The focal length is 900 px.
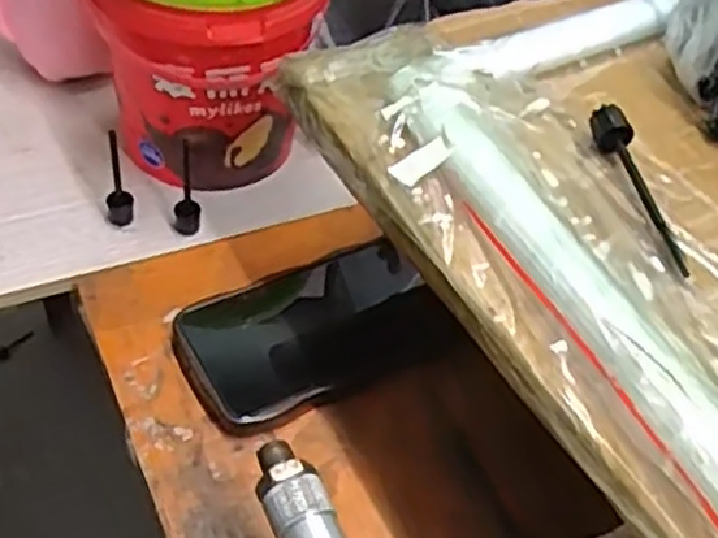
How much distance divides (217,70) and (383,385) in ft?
0.60

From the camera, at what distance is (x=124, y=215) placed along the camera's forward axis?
19.94 inches

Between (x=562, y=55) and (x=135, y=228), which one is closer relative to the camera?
(x=562, y=55)

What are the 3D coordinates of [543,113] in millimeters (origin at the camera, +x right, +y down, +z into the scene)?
(78, -66, 381)

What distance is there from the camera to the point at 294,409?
16.92 inches

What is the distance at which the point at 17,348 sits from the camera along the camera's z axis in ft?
4.17

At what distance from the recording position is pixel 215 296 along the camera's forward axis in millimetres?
470

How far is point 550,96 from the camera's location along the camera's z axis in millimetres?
395

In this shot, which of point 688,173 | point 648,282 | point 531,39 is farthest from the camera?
point 531,39

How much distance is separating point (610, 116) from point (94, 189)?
11.84 inches

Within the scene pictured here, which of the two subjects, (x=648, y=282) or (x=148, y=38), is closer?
(x=648, y=282)

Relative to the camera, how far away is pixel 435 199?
13.64 inches

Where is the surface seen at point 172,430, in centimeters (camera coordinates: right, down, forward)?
(-8.8, 7.6, 41.9)

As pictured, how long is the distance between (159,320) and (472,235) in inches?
7.76

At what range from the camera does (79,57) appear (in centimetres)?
57.8

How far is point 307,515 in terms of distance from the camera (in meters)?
0.32

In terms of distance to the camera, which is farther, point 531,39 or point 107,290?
point 107,290

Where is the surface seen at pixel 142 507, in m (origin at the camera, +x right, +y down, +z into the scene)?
(-0.272, 0.300, 1.118)

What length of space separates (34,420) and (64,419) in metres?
0.04

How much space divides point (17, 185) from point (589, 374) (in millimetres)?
375

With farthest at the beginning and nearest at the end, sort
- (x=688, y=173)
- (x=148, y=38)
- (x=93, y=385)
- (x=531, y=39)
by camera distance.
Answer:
1. (x=93, y=385)
2. (x=148, y=38)
3. (x=531, y=39)
4. (x=688, y=173)

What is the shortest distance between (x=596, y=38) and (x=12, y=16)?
0.36 meters

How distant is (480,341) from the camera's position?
317mm
